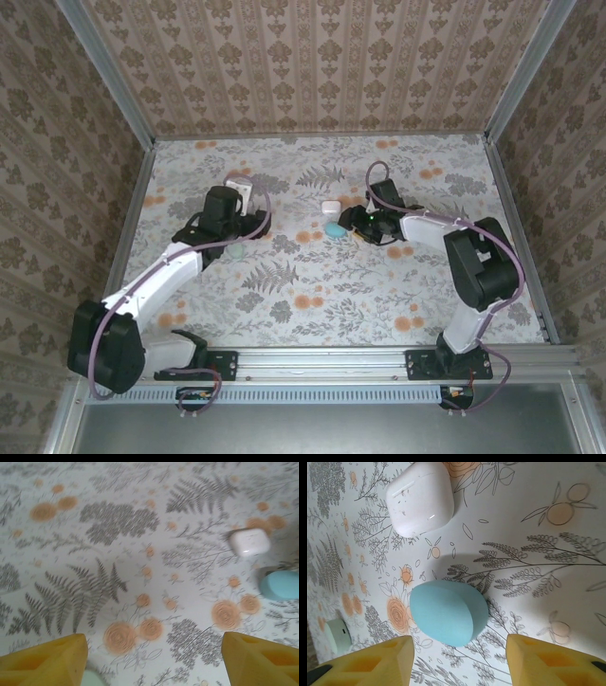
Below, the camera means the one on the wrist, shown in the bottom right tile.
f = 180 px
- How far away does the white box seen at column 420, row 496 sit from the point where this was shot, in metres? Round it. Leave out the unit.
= 0.12
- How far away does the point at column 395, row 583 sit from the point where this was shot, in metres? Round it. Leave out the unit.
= 0.19
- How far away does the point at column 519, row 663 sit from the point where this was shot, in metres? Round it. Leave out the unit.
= 0.08
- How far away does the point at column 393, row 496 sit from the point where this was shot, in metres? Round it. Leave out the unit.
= 0.13
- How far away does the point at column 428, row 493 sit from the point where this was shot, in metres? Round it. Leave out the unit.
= 0.11
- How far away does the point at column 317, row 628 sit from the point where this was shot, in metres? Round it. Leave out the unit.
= 0.46
